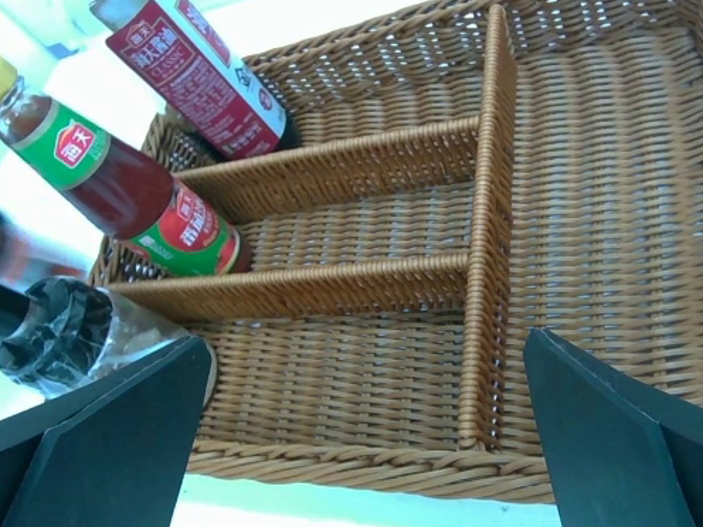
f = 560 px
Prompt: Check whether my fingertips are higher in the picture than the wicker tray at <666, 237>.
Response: No.

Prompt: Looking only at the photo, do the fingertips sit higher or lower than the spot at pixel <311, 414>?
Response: The fingertips are higher in the photo.

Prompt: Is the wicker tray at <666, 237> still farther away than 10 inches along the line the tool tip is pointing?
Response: No.

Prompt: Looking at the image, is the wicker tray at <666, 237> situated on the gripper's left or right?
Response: Going by the photo, right.

